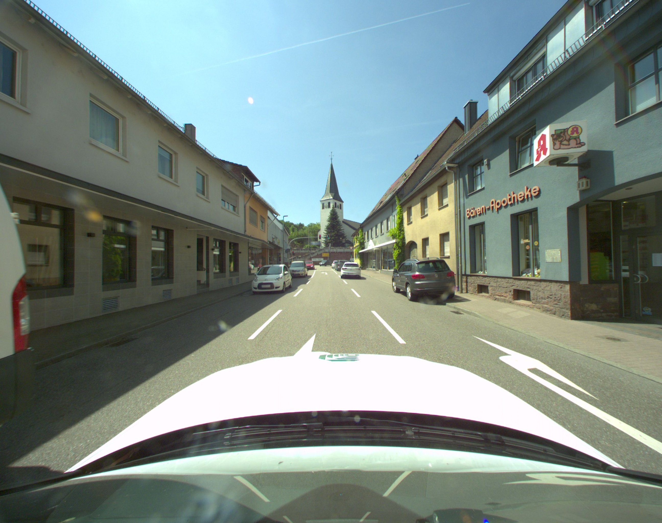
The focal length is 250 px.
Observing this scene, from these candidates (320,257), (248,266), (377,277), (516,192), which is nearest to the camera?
(516,192)

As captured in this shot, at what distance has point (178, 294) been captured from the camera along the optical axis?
1042 cm

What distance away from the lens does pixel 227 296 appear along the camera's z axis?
11.4 metres

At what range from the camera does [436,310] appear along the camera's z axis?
7.97 metres

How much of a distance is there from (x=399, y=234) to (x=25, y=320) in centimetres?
1963

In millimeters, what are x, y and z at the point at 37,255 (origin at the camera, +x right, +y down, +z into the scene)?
(-2461, -36, 2044)

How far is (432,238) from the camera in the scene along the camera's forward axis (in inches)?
573

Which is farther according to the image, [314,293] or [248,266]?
[248,266]

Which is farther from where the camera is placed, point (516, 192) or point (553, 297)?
point (516, 192)

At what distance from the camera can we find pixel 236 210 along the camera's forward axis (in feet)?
55.6

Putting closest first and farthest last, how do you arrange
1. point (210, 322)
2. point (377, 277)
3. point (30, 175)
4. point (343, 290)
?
point (30, 175) → point (210, 322) → point (343, 290) → point (377, 277)

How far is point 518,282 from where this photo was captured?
26.8ft

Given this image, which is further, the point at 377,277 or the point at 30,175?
the point at 377,277

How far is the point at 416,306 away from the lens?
8835 mm

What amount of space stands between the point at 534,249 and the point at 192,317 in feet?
35.1

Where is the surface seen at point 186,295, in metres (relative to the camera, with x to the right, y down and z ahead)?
(-6.60, 1.54, 10.94)

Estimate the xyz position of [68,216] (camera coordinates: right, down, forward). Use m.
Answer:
(-2.50, -0.40, 2.32)

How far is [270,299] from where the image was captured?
10424 mm

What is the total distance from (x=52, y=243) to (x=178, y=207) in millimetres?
9664

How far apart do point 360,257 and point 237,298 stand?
90.0ft

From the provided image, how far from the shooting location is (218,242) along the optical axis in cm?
1460

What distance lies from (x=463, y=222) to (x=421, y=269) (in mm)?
3631

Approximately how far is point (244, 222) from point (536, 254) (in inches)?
651
